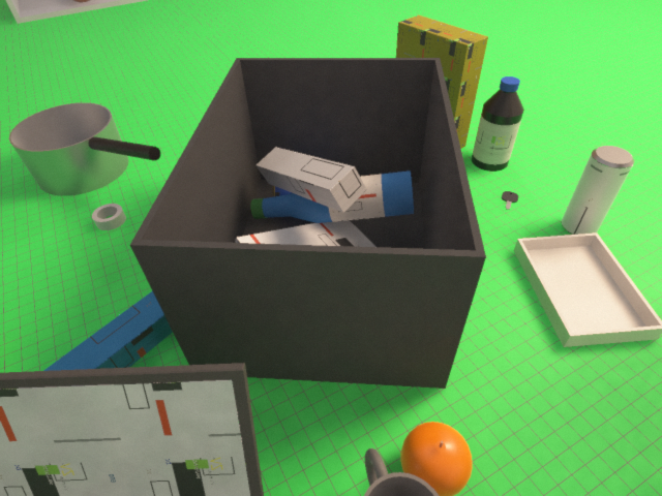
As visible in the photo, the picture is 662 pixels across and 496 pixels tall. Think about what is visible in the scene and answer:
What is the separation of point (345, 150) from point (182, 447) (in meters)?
0.540

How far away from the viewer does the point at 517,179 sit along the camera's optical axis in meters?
0.791

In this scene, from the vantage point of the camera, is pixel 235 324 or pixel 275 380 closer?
pixel 235 324

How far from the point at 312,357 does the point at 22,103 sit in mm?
1036

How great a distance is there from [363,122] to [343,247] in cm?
40.0

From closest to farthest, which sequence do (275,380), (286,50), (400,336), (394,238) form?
(400,336) → (275,380) → (394,238) → (286,50)

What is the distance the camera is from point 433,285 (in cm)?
38.8

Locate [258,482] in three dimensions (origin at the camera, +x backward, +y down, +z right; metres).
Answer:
(-0.358, 0.189, -0.059)

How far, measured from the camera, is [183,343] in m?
0.489

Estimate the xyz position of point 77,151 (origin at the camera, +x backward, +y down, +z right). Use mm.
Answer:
(-750, -164, -430)

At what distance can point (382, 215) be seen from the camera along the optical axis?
61.8cm

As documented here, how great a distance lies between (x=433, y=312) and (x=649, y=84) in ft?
3.273

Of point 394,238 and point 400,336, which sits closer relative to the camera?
point 400,336

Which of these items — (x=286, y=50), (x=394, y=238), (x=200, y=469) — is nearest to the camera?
(x=200, y=469)

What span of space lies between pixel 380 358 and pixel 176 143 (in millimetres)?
665

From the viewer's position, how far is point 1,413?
0.326 metres

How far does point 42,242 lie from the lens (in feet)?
2.341

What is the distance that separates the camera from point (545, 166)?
0.815m

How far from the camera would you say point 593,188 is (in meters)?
0.622

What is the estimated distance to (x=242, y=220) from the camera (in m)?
0.700

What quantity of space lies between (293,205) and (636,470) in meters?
0.494

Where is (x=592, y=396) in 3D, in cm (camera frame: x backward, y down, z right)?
(-50.1, 16.8, 29.5)

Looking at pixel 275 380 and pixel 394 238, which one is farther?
pixel 394 238
